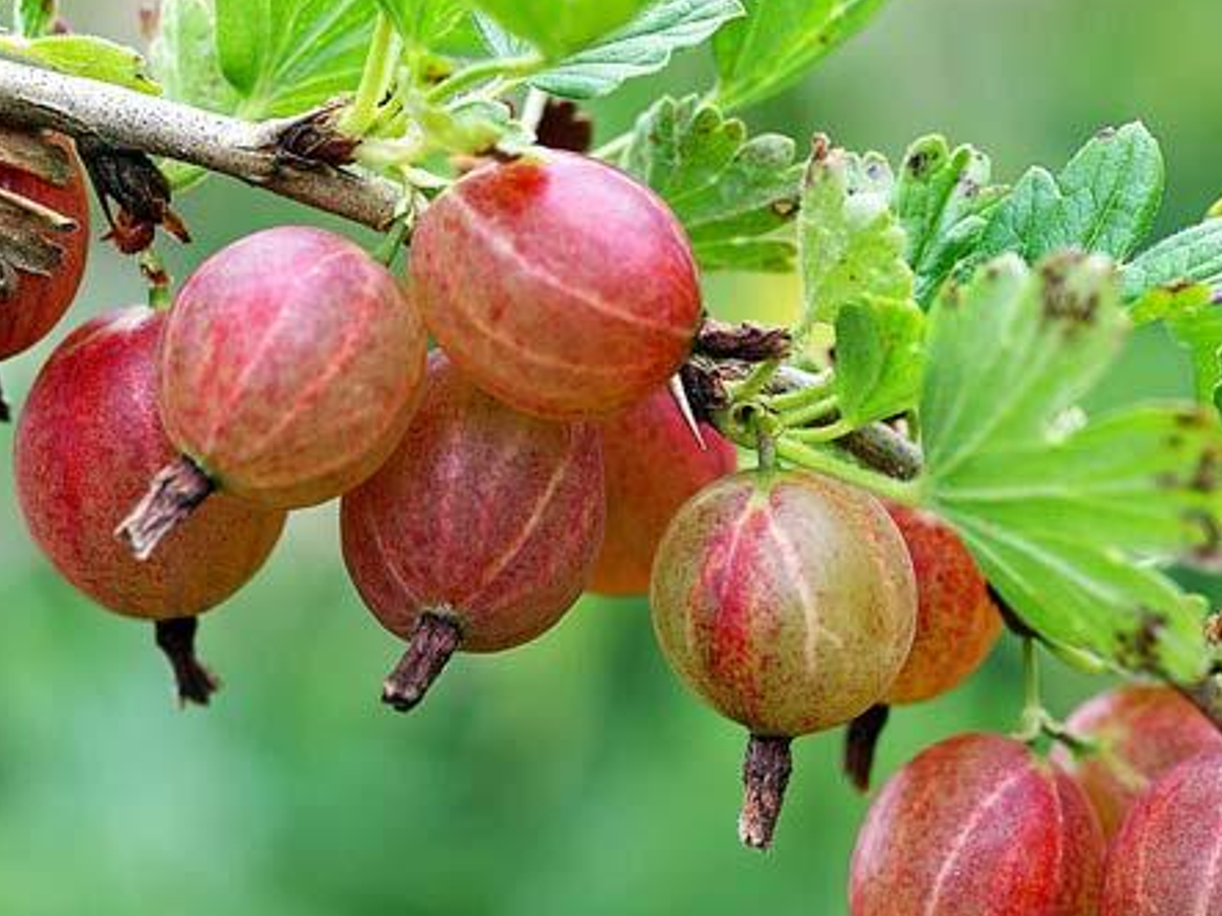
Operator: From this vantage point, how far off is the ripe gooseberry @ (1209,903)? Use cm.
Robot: I'd estimate 27.2 cm.
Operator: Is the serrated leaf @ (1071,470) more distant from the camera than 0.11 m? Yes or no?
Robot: Yes.
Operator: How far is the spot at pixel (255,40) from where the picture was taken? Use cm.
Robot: The spot at pixel (255,40) sits about 29.0 cm away.
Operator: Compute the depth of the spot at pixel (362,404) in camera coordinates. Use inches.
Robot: Approximately 10.5 in.
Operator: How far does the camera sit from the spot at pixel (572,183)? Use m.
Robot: The camera is 0.263 m from the spot at pixel (572,183).
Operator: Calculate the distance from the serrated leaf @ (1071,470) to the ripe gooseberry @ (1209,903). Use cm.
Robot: It's about 4.0 cm.
